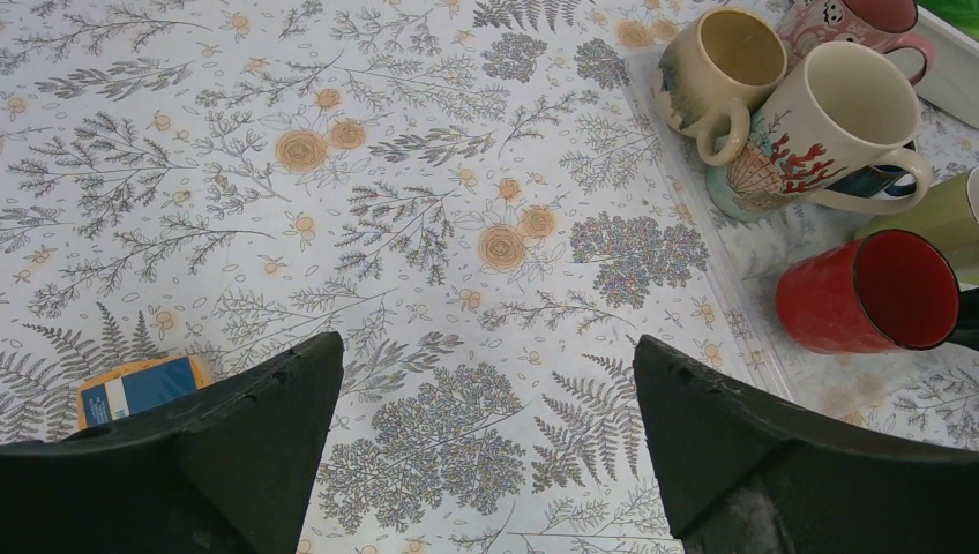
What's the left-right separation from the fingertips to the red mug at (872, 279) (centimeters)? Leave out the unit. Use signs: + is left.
-30.8

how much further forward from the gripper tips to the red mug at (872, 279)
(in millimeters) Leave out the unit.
175

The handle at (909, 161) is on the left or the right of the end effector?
right

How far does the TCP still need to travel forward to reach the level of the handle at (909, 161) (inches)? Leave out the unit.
8.3

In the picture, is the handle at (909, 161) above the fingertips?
yes

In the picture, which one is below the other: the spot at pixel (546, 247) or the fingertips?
the fingertips

